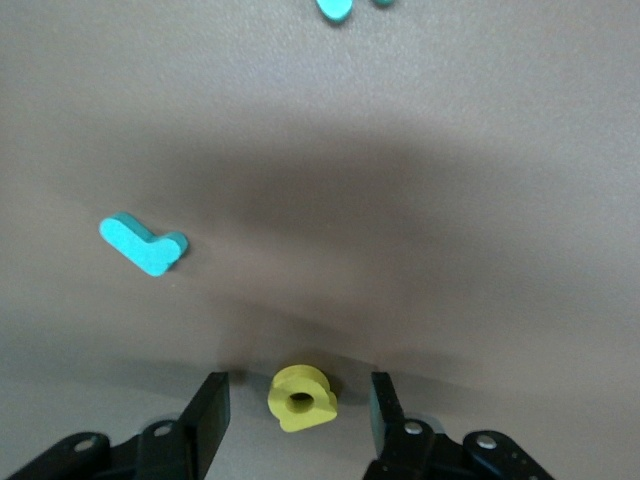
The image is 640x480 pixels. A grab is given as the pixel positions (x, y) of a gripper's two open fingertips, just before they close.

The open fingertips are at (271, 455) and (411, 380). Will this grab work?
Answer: No

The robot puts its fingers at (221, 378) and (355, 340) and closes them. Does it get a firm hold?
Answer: No

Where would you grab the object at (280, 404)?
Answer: [[249, 411], [354, 377]]

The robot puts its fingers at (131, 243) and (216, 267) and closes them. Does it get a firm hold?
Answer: No

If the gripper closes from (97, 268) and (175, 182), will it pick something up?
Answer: Yes

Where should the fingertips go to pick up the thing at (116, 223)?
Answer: [[118, 271], [180, 195]]

